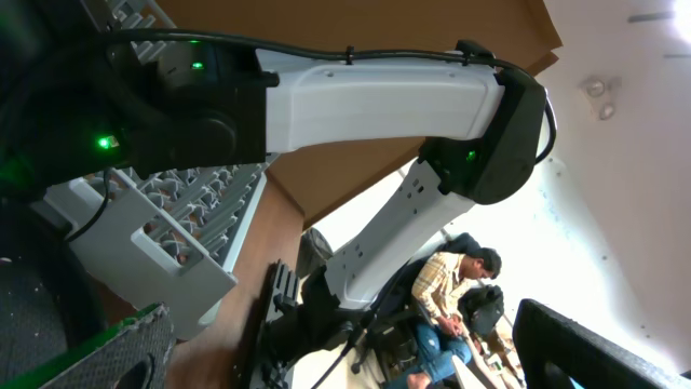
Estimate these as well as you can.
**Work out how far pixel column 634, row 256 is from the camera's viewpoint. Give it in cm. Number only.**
263.7

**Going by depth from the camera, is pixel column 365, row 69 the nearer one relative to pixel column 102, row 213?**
Yes

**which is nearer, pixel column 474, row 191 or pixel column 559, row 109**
pixel column 474, row 191

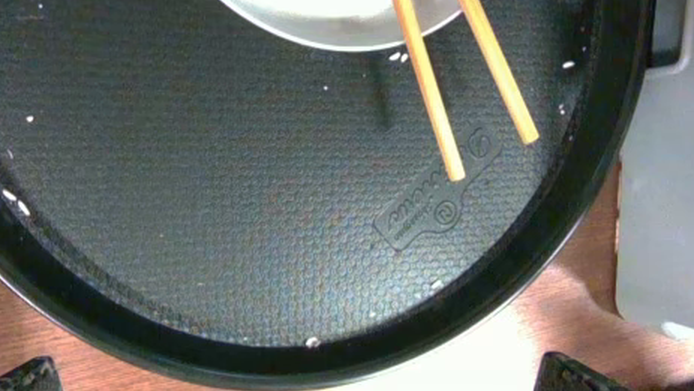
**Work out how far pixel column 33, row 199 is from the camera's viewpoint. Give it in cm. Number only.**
20.5

